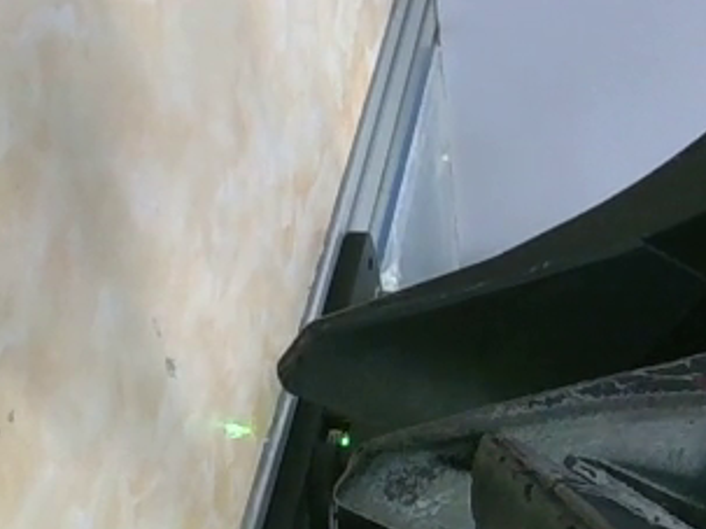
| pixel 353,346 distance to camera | 174 millimetres |
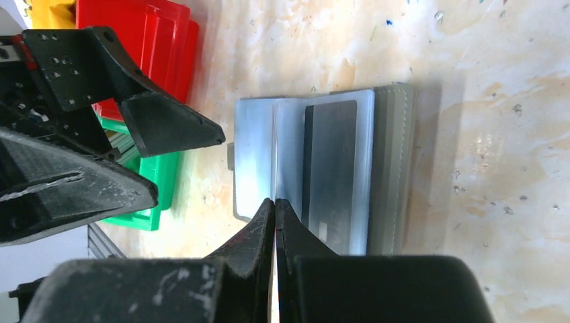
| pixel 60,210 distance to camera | 145 millimetres |
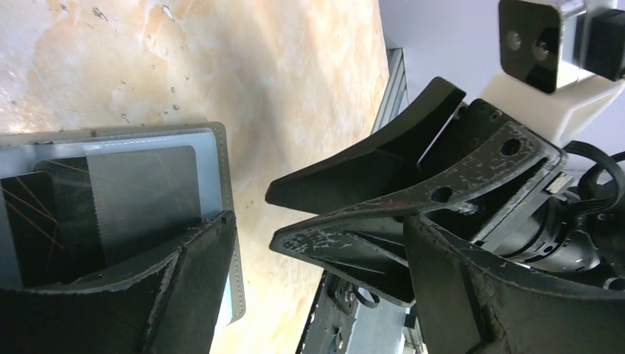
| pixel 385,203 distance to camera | 143 millimetres |
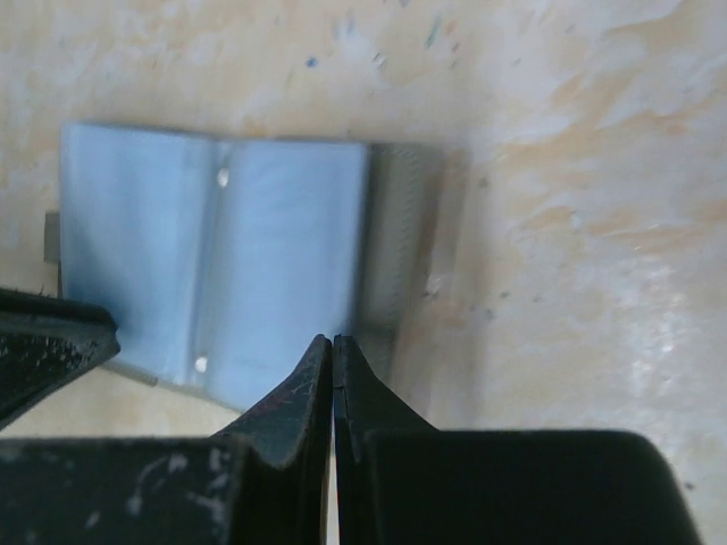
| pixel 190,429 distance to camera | 199 millimetres |
